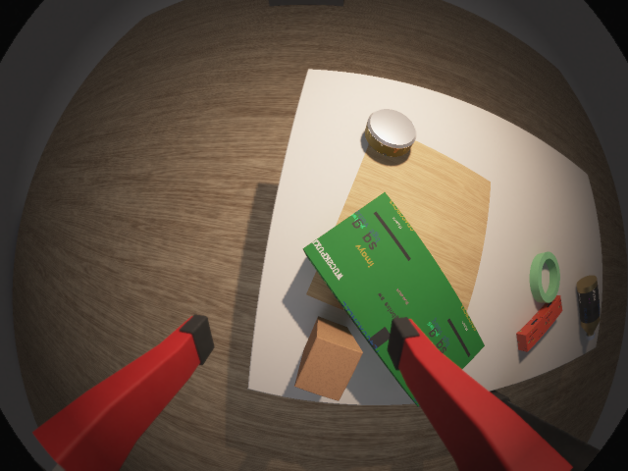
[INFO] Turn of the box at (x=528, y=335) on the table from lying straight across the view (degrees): 20 deg
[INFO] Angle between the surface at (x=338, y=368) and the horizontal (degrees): 0 deg
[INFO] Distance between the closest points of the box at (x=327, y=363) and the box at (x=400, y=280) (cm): 1.1 cm
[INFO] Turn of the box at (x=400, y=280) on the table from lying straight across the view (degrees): 55 deg
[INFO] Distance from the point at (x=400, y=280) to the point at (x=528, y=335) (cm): 32.0 cm
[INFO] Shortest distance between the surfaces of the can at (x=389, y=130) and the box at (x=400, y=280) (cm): 9.7 cm
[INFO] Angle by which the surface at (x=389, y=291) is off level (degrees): 0 deg
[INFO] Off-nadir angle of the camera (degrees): 12 deg
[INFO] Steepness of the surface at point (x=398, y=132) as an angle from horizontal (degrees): 0 deg
